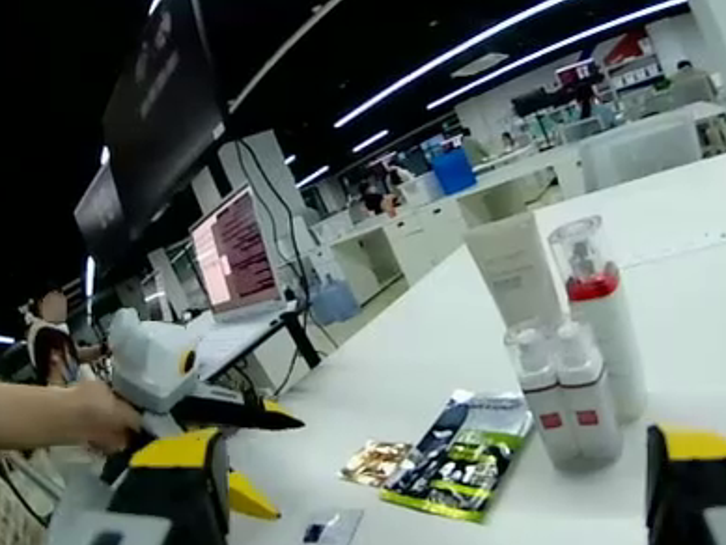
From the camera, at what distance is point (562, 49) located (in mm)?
4214

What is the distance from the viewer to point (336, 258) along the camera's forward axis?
3.999 metres

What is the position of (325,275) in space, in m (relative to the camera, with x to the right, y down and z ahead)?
(-0.390, 0.030, 4.064)

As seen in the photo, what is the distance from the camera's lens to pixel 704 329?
0.267 meters

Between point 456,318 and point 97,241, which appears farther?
point 97,241

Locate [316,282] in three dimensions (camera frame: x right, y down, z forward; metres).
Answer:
(-0.487, 0.106, 4.051)

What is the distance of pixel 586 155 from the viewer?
109.7 centimetres

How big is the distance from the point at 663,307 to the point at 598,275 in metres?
0.212

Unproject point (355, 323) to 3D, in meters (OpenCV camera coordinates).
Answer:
(-0.074, 0.467, 3.569)

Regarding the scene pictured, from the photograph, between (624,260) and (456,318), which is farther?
(456,318)

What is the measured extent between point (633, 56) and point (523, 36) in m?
1.618

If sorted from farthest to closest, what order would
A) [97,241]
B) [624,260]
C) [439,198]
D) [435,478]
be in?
[439,198] → [97,241] → [624,260] → [435,478]

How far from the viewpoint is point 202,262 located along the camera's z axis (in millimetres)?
913

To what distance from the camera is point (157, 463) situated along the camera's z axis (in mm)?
86

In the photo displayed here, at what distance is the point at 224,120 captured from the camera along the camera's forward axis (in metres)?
0.520

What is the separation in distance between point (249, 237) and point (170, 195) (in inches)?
7.70

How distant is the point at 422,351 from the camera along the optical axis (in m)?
0.584

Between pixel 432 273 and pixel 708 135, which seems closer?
pixel 432 273

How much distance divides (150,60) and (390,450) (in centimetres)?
78.3

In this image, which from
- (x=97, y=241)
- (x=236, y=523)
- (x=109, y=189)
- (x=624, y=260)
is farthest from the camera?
(x=97, y=241)

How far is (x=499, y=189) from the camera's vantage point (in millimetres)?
3207

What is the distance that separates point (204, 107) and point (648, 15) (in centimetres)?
592.8

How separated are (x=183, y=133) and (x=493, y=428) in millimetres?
627
